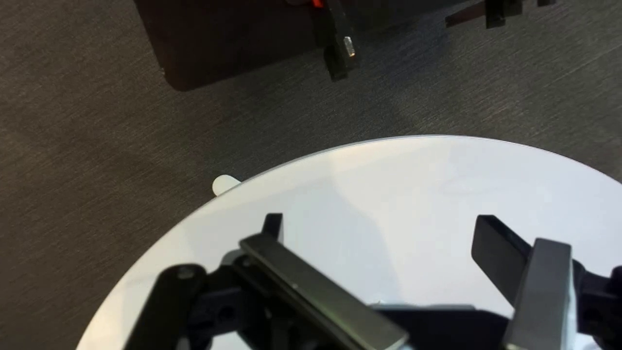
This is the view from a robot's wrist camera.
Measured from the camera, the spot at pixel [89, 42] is 1065 mm away.
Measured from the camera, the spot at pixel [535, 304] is 88 mm away.
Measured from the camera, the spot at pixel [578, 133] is 1244 mm away.
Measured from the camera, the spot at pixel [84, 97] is 1106 mm away.
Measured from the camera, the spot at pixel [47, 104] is 1106 mm away.
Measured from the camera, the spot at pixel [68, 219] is 1205 mm away.
